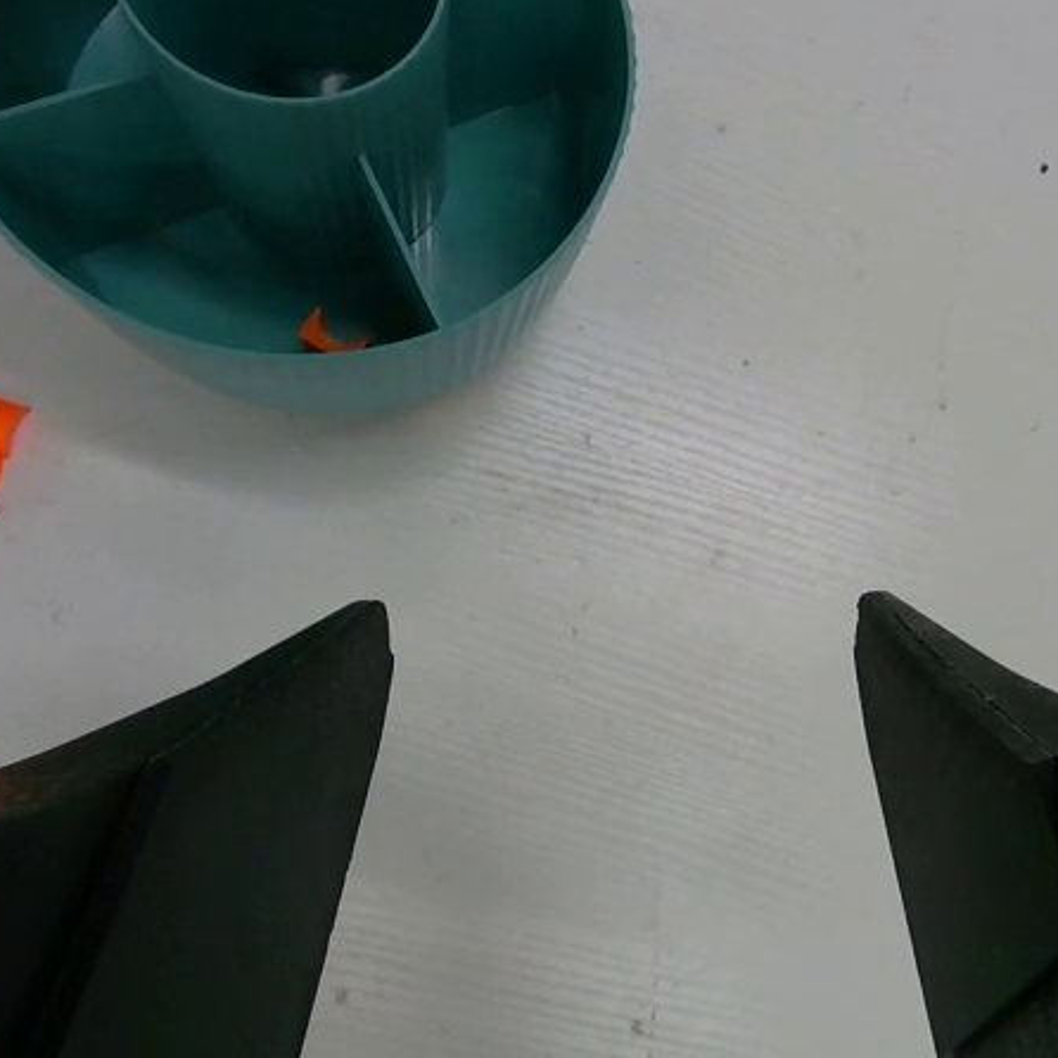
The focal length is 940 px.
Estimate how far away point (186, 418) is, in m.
0.28
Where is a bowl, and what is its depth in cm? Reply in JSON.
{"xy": [240, 126], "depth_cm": 18.4}
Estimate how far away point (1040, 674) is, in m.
0.33
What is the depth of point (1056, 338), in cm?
34.8
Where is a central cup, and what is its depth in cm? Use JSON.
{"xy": [295, 36], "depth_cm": 24.8}
